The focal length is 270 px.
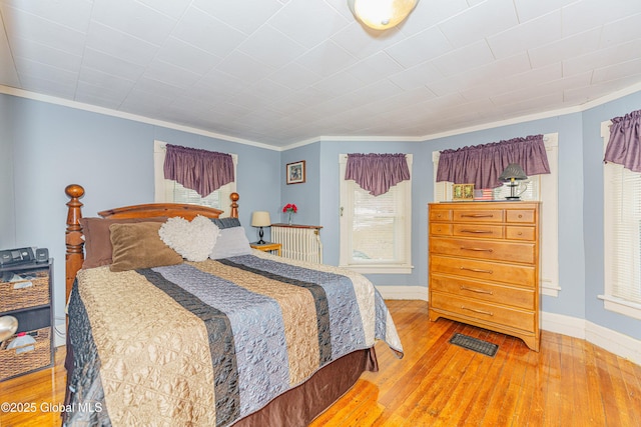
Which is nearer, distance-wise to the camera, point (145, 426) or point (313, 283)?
point (145, 426)

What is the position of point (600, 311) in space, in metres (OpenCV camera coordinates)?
(2.58, 0.90, 2.53)

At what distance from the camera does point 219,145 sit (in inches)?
146

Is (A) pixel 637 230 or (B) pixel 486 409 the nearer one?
(B) pixel 486 409

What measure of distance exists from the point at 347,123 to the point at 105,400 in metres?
3.08

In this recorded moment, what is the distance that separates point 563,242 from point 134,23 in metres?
3.98

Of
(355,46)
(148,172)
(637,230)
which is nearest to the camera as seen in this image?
(355,46)

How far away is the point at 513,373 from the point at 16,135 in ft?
14.7

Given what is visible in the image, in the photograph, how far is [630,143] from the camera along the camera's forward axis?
224cm

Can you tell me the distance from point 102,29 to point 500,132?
12.0 ft

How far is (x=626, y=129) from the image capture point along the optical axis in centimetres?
228

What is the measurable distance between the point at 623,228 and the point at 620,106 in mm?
1057

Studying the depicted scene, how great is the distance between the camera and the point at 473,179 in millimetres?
3242

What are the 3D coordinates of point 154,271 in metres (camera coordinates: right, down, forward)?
(-1.28, 0.45, 2.12)

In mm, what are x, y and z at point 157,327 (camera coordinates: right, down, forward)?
(-679, 477, 1146)

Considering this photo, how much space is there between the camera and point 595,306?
258cm

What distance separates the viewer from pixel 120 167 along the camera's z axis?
2887 mm

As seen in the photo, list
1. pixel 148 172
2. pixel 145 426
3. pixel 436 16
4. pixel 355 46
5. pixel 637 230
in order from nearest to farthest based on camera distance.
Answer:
pixel 145 426
pixel 436 16
pixel 355 46
pixel 637 230
pixel 148 172

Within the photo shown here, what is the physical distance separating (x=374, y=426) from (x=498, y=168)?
9.31 ft

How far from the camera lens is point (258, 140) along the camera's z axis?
160 inches

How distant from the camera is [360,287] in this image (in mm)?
1946

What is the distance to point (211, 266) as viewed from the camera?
2.35 metres

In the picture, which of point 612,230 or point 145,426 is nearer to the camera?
point 145,426
